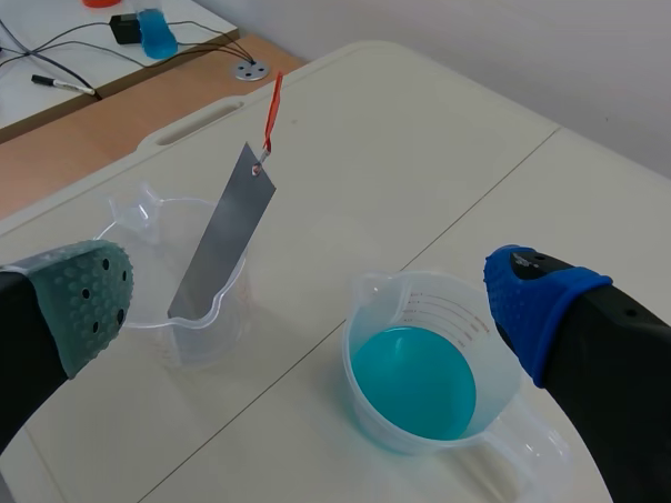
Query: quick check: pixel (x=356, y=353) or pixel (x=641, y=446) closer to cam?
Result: Pixel (x=641, y=446).
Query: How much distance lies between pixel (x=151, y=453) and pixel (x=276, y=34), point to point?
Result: Around 884 mm.
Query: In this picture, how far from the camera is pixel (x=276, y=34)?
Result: Around 928 mm.
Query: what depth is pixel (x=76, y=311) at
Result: Around 92 mm.
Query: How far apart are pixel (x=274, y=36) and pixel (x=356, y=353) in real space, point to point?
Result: Around 862 mm.
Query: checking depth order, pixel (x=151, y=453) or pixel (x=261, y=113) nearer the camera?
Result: Pixel (x=151, y=453).
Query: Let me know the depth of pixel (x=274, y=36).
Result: Around 934 mm.
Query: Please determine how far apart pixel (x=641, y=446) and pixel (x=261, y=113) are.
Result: Around 451 mm.
